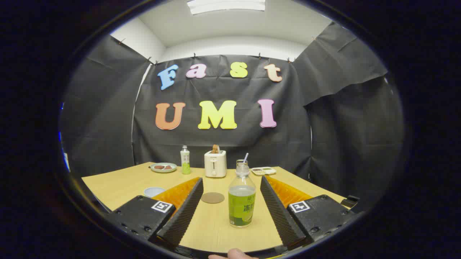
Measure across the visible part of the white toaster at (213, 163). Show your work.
Real span ≈ 13.2 cm
Edge pixels: (204, 164), (226, 163)
Span in the image = √((226 − 204)² + (164 − 163)²) = 22 px
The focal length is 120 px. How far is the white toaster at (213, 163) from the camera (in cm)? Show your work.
Depth = focal length × real span / span in the image = 120 × 13.2 / 22 = 72.0 cm
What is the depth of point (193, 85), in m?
1.005
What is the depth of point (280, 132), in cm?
95.0
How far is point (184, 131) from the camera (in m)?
0.947
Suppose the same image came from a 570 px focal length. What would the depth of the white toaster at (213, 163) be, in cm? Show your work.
Depth = focal length × real span / span in the image = 570 × 13.2 / 22 = 342.0 cm
